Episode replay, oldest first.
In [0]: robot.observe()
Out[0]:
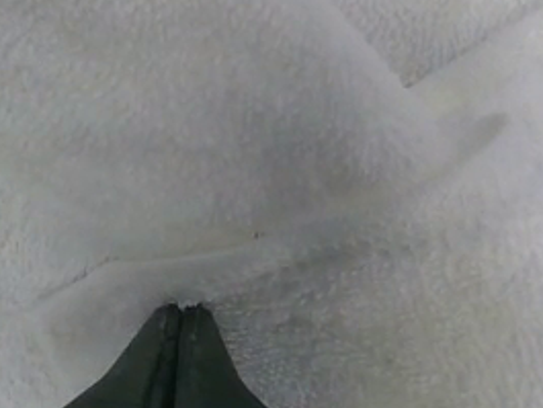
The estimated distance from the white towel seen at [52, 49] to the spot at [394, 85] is 5 centimetres.
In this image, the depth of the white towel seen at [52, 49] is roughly 12 centimetres.
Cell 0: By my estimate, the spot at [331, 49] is 13 centimetres from the camera.
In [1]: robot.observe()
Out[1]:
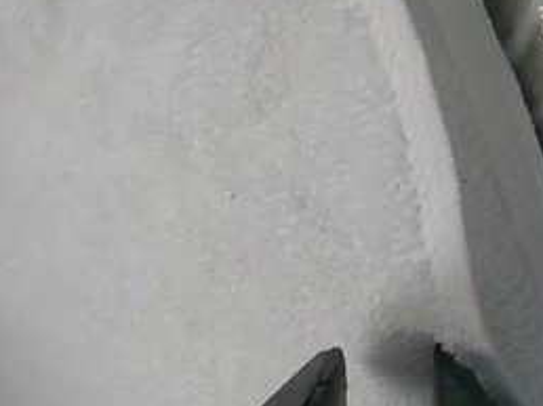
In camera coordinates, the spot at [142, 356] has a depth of 22 centimetres.
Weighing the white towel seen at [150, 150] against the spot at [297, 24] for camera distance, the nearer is the spot at [297, 24].
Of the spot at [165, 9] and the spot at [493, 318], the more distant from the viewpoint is the spot at [165, 9].
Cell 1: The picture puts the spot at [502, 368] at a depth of 13 centimetres.
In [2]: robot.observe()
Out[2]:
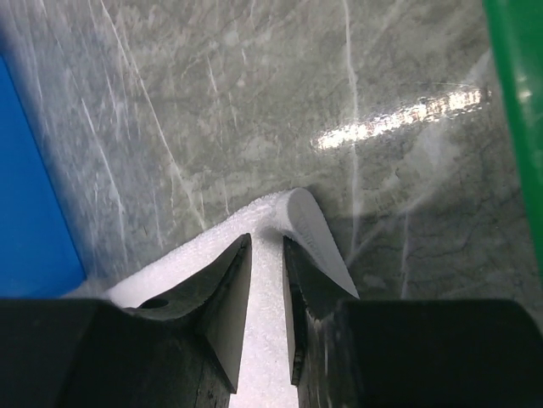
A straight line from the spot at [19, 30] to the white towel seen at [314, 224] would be 41 centimetres long.
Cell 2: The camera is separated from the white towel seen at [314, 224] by 13 centimetres.
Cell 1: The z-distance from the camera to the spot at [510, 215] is 13 centimetres.
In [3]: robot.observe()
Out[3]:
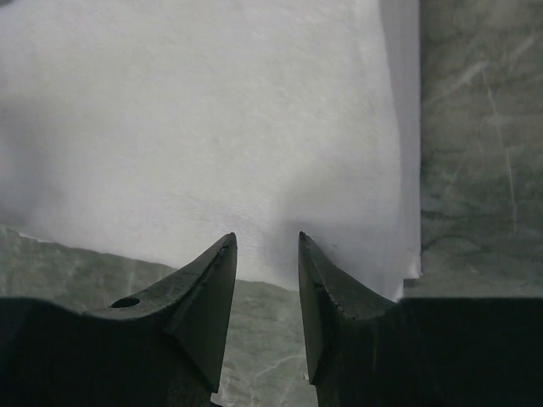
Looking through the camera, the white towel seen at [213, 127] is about 17 centimetres away.
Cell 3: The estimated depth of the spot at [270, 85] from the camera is 15 centimetres.
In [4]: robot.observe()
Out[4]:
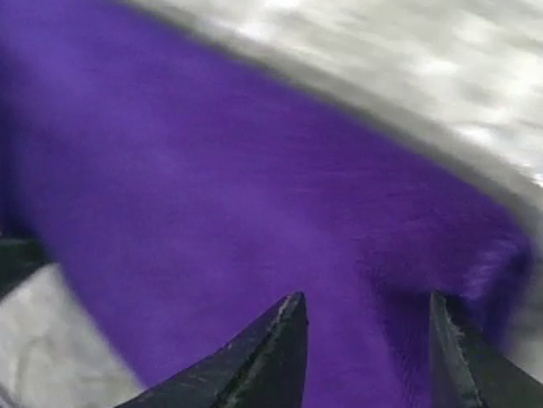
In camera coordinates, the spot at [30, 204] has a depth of 35 centimetres.
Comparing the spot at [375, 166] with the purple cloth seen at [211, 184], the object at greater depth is the purple cloth seen at [211, 184].
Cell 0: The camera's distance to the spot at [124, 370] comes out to 11 centimetres.
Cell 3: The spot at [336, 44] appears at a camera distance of 13 centimetres.
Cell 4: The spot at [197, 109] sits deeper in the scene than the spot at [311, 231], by 3 centimetres.
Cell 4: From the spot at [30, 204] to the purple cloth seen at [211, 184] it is 17 centimetres.
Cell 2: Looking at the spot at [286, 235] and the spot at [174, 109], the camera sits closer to the spot at [286, 235].
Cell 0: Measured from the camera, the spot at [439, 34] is 15 centimetres away.
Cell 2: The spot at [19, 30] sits 35 centimetres from the camera.
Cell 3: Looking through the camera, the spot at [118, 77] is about 19 centimetres away.
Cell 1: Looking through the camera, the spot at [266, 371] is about 19 centimetres away.
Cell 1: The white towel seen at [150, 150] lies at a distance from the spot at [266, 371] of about 6 centimetres.
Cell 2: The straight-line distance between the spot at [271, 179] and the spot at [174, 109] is 8 centimetres.
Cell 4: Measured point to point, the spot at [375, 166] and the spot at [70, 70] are 15 centimetres apart.
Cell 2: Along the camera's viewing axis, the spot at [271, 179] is 15 centimetres out.
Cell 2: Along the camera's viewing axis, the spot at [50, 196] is 43 centimetres out.
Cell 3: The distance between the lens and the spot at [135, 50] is 17 centimetres.
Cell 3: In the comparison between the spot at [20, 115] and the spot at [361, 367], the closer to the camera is the spot at [361, 367].
